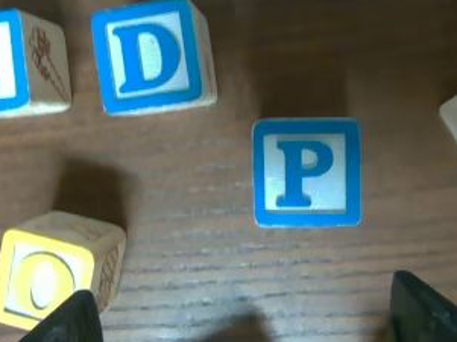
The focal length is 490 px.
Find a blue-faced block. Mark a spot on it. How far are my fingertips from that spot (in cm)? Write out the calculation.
Where the fingertips would meet: at (229, 326), depth ≈ 9.5 cm
Blue-faced block: at (304, 148), depth ≈ 13.8 cm
Forward = object depth − fingertip depth = 13.8 − 9.5 = 4.3 cm
Right of the fingertips ≈ 2.1 cm
Down from the fingertips ≈ -3.4 cm
Straight-line distance = √(forward² + right² + down²) = √(4.3² + 2.1² + (-3.4)²) = 5.9 cm
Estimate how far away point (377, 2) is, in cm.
16.4
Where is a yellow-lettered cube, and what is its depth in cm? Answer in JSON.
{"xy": [61, 254], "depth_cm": 14.8}
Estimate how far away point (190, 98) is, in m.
0.141
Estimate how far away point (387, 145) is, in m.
0.165
